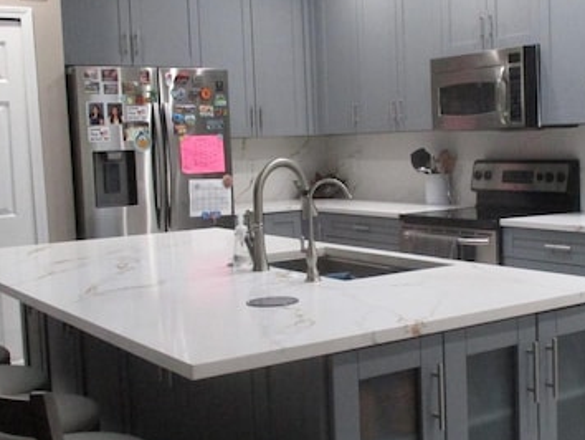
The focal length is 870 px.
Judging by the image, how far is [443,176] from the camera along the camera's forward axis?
5.21m

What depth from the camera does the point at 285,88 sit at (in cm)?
588

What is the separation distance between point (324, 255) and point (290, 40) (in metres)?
3.03

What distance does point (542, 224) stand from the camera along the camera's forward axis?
3.90 m

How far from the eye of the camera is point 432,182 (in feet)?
17.3

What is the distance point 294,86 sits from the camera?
5916 millimetres

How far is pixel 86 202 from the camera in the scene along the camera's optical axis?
484cm

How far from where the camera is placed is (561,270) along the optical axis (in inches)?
151

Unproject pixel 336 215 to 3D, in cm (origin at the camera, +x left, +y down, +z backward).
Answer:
(-28, -3, -547)

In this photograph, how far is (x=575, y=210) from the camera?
14.3ft

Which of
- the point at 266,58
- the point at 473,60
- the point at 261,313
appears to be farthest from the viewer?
the point at 266,58

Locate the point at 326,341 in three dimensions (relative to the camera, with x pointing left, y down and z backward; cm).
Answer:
(-7, 25, -178)

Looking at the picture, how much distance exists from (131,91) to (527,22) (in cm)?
218

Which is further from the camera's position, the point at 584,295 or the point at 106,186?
the point at 106,186

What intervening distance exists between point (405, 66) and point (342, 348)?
3.54 m

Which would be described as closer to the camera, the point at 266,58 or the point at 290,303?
the point at 290,303

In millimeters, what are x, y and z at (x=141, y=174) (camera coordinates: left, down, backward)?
(832, -252, -4951)

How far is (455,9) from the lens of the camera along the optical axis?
4.65m

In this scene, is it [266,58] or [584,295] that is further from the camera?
[266,58]

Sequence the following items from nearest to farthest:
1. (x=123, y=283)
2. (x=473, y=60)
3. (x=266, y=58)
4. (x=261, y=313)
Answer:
(x=261, y=313)
(x=123, y=283)
(x=473, y=60)
(x=266, y=58)

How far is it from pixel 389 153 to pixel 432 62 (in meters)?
1.13

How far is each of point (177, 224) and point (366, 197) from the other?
5.01ft

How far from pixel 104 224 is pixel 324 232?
4.64 feet
